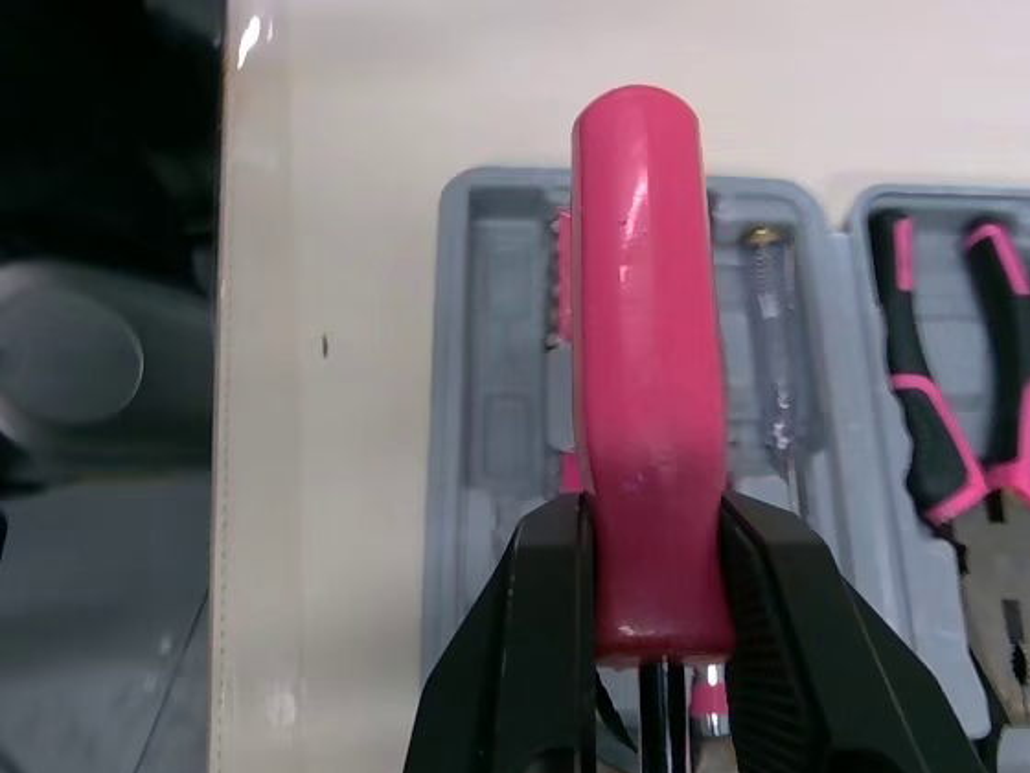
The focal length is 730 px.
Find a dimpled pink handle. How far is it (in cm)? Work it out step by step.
Position in the image: (648, 376)
Opposite edges: (574, 378), (721, 372)
Span in pixels = √((721 - 574)² + (378 - 372)²) = 147 px
True span ≈ 2.0 cm
Depth = focal length × true span / span in pixels = 730 × 2.0 / 147 = 9.9 cm
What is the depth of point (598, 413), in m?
0.093
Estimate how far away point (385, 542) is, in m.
0.206
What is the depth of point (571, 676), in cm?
6.3
